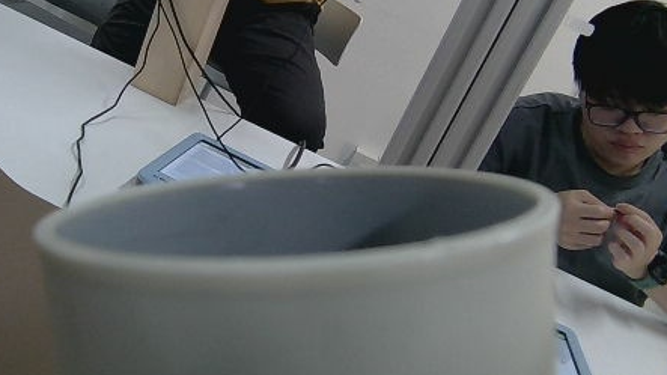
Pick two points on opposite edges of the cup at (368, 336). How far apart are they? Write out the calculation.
Real size ≈ 8.5 cm
Endpoints: (56, 336), (553, 336)
Size in pixels = 553 - 56 = 497 px
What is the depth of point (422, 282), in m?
0.100
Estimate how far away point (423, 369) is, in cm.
10.1
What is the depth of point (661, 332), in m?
1.135
